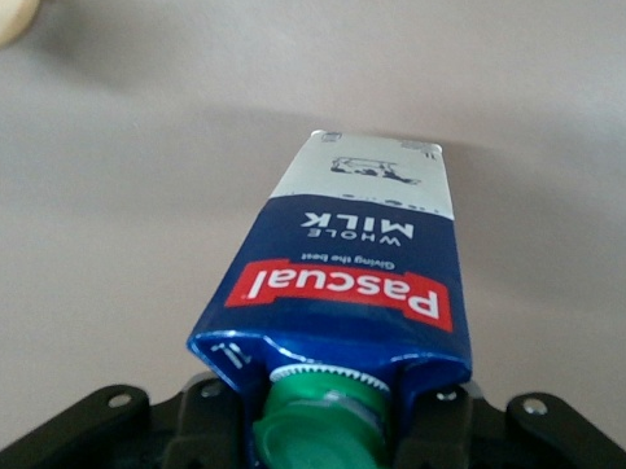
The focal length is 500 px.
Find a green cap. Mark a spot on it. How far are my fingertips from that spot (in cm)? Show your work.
Where the fingertips would meet: at (341, 369), depth ≈ 16.4 cm
Green cap: at (322, 429), depth ≈ 10.3 cm
Forward = object depth - fingertip depth = 10.3 - 16.4 = -6.1 cm
Right of the fingertips ≈ 0.0 cm
Down from the fingertips ≈ -1.0 cm
Straight-line distance = sqrt(forward^2 + right^2 + down^2) = sqrt((-6.1)^2 + 0.0^2 + (-1.0)^2) = 6.2 cm
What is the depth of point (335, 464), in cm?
10.7
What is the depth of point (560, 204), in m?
0.403
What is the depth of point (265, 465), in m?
0.112
